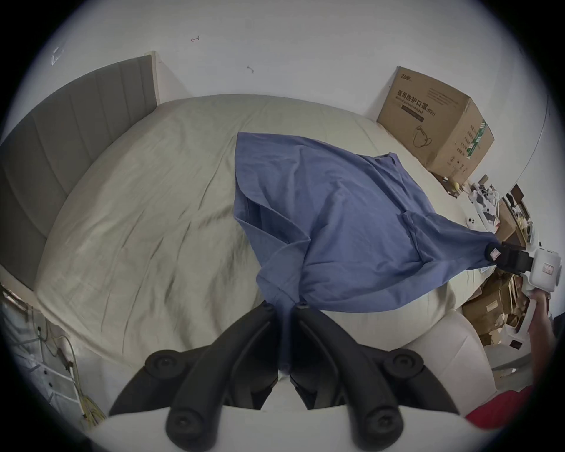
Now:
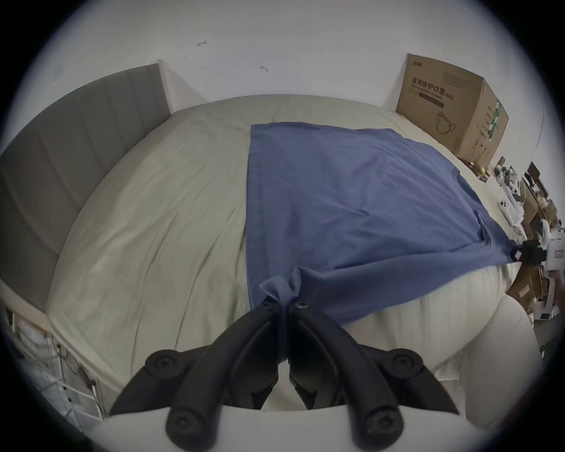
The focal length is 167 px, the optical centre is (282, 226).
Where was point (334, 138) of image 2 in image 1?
[288, 149]
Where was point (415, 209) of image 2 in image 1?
[341, 221]
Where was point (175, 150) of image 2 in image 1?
[151, 149]
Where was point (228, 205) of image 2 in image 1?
[181, 207]
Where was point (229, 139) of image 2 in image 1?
[197, 144]
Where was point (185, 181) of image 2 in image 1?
[154, 182]
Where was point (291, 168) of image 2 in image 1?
[237, 178]
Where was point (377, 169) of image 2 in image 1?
[316, 182]
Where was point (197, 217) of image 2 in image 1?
[158, 215]
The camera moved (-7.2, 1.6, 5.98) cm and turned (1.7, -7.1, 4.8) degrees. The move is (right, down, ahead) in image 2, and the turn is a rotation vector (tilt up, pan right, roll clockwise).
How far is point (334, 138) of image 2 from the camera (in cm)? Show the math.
In image 1: (288, 149)
Lens distortion: too large to triangulate
Depth by eye ≈ 34.1 cm
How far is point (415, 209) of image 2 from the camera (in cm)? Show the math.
In image 1: (341, 221)
Lens distortion: too large to triangulate
Depth by eye ≈ 21.1 cm
